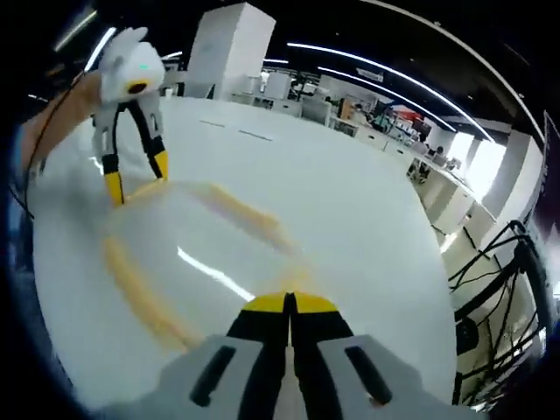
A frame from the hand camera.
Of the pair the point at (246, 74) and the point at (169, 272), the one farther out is the point at (246, 74).
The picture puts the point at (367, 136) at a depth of 2.0 m.
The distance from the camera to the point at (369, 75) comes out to 4.0 m.
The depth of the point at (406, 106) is 4.1 m.
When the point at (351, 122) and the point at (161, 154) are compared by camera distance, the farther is the point at (351, 122).
